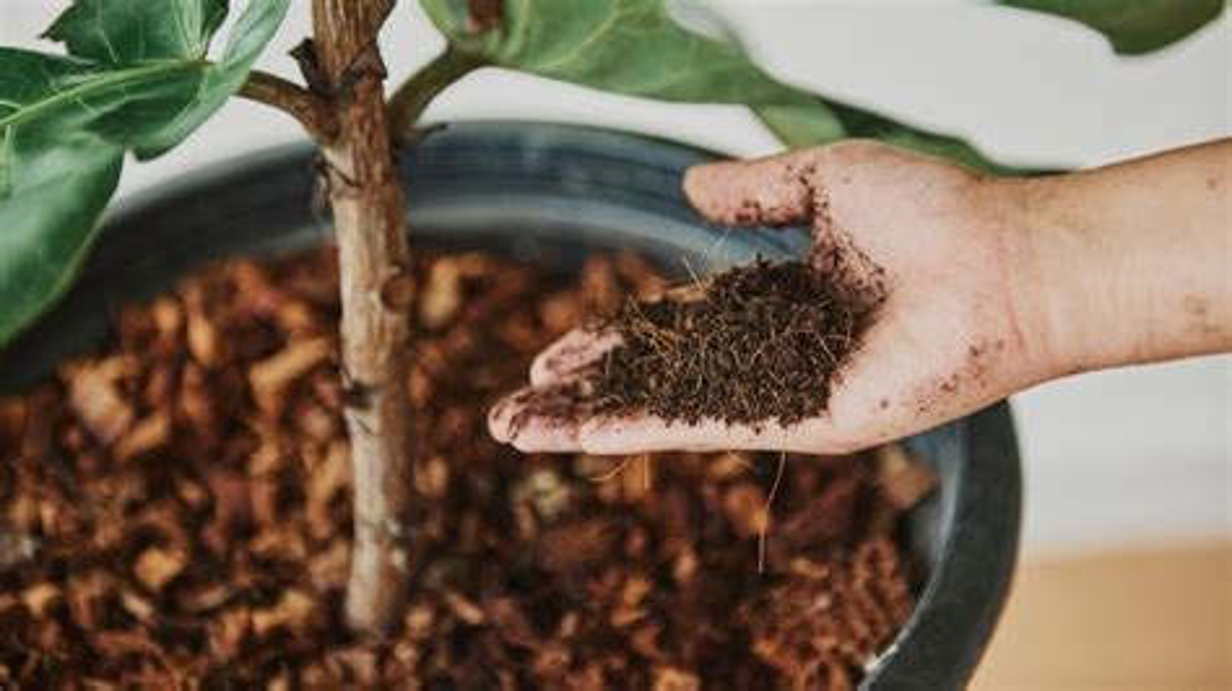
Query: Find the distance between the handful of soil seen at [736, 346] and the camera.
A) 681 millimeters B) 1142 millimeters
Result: A
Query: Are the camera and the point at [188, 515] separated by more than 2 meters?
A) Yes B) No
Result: B
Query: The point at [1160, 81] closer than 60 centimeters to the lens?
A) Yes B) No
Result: B
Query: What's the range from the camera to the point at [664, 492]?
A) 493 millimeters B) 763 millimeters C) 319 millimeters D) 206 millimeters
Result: B
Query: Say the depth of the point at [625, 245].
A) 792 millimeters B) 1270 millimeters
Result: A
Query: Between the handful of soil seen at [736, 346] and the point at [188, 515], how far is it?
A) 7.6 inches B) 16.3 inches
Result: A
